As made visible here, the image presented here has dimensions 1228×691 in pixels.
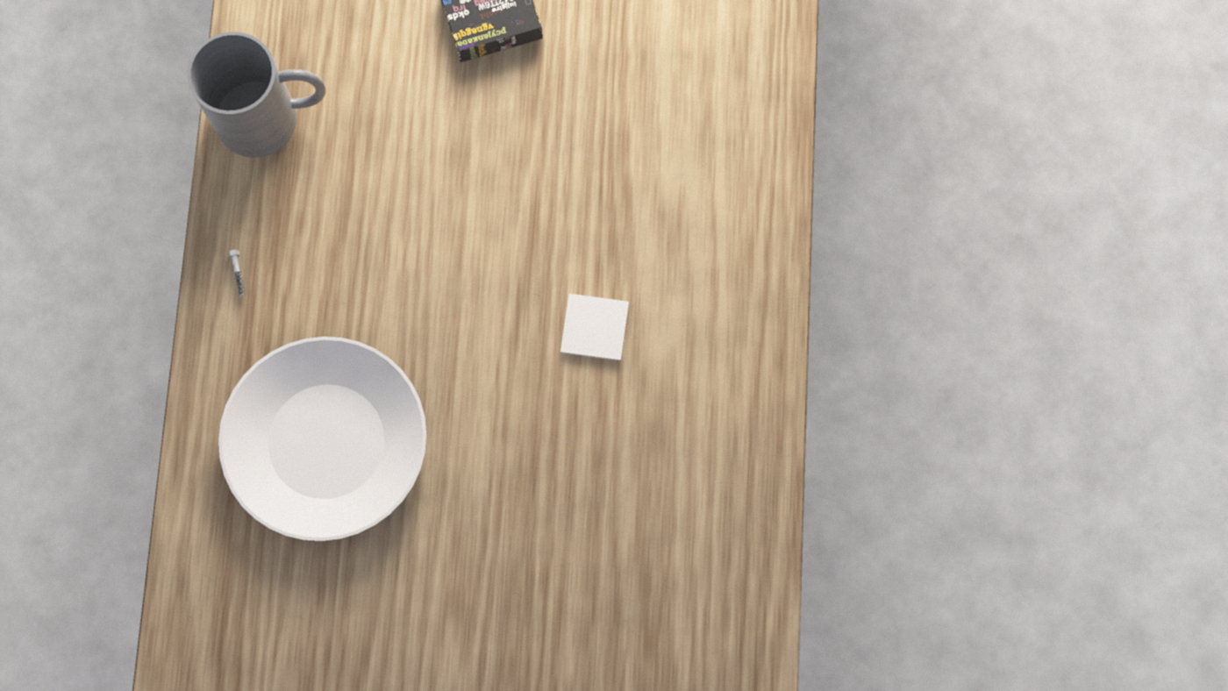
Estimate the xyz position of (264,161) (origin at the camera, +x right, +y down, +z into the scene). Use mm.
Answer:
(-333, -175, 1660)

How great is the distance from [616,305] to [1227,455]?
1.09 meters

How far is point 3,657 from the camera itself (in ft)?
7.36

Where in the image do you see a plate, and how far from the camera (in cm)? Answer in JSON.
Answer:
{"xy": [322, 438], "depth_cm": 159.4}

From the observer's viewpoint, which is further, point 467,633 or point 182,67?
point 182,67

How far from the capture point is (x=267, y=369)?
1592 millimetres

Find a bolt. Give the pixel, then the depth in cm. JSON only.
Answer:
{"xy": [237, 271], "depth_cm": 162.7}

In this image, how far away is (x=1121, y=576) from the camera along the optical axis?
2.28 metres

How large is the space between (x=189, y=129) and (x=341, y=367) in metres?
0.93

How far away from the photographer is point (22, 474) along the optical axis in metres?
2.30

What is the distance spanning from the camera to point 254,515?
5.107 feet

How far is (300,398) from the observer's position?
1.60 metres

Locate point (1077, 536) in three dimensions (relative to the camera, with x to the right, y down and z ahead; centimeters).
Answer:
(61.0, 25.1, 229.1)

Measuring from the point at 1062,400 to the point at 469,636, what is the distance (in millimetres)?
1082

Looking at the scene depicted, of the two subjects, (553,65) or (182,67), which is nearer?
(553,65)

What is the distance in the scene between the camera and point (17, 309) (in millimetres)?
2350

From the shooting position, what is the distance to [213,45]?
1.57 metres

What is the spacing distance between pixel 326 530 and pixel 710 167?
49.5 cm

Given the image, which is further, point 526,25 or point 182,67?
point 182,67
